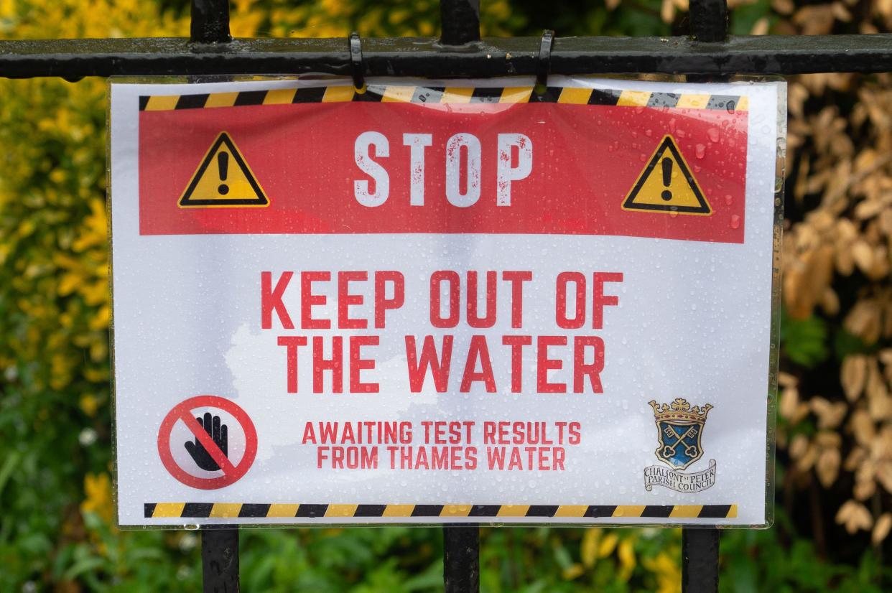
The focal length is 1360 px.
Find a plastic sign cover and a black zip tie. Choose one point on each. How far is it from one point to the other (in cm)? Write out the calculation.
Plastic sign cover: at (442, 302), depth: about 62.2 cm
Black zip tie: at (544, 61), depth: about 59.9 cm
Gap in the image plane: about 11.6 cm
Depth gap = 62.2 - 59.9 = 2.3 cm
Distance = sqrt(gap in the image plane^2 + depth gap^2) = sqrt(11.6^2 + 2.3^2) = 11.8 cm
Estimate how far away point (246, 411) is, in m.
0.63
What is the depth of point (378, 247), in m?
0.62
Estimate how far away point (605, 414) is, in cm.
62.3
